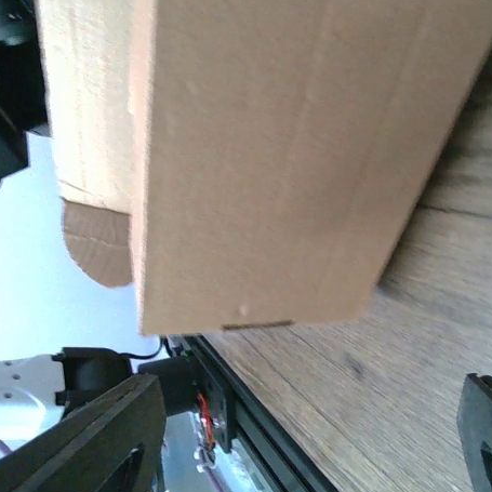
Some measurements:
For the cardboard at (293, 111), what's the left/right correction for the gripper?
0.5 centimeters to the left
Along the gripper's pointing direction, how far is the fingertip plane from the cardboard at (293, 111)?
about 4.5 centimeters
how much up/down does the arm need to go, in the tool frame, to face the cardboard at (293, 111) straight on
5.7 centimeters up
